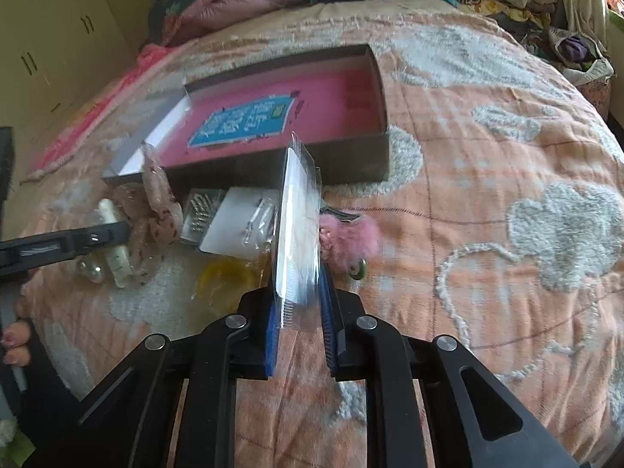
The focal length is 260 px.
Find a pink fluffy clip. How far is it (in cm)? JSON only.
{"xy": [346, 242], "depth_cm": 13.8}
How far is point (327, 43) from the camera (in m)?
0.45
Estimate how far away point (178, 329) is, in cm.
15.3
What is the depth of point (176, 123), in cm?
36.0
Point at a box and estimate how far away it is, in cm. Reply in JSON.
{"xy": [332, 89], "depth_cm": 29.4}
